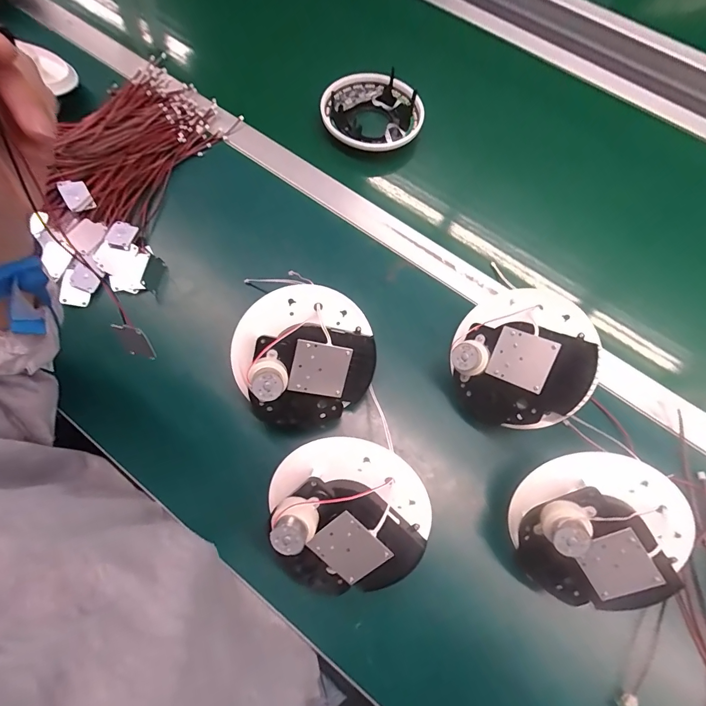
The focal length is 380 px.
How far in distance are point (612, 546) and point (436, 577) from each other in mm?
138

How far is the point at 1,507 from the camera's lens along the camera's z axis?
0.639ft

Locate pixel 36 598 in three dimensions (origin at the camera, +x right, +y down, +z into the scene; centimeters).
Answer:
(-14.8, 11.5, 17.6)

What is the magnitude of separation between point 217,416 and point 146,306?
147 millimetres

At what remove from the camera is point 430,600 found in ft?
1.049

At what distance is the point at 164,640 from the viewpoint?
7.76 inches

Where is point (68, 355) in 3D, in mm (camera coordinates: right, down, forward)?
(-278, 3, 369)

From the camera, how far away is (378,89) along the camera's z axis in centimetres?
51.5

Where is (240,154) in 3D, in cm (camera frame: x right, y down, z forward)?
(-14.7, -25.8, 49.0)

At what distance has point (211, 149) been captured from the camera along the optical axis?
480 mm

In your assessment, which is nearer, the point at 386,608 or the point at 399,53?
the point at 386,608

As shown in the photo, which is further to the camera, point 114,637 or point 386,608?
point 386,608

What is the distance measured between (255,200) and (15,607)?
44.3 cm

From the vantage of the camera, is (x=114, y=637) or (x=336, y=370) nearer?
(x=114, y=637)

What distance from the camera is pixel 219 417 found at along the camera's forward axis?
367 mm

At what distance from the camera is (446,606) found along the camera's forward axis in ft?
1.046

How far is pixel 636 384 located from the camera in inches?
16.13

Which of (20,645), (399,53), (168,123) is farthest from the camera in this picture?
(399,53)

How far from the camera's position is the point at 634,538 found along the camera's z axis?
0.266 meters

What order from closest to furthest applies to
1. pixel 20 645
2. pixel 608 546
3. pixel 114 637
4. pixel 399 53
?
pixel 20 645, pixel 114 637, pixel 608 546, pixel 399 53

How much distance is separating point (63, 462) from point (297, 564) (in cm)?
21.6

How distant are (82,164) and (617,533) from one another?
2.004 ft
